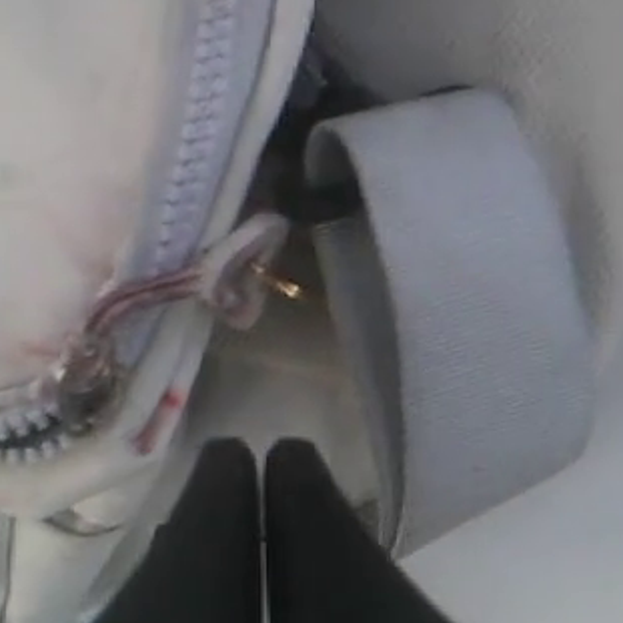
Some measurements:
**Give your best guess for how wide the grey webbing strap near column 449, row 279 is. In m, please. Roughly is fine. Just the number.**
0.04

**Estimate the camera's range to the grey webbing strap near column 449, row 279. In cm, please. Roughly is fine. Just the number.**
17

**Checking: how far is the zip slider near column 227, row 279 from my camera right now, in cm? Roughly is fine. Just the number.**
18

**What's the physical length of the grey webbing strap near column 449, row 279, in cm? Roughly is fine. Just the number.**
8

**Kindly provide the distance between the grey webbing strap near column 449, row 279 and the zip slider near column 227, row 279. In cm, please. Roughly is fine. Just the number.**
4

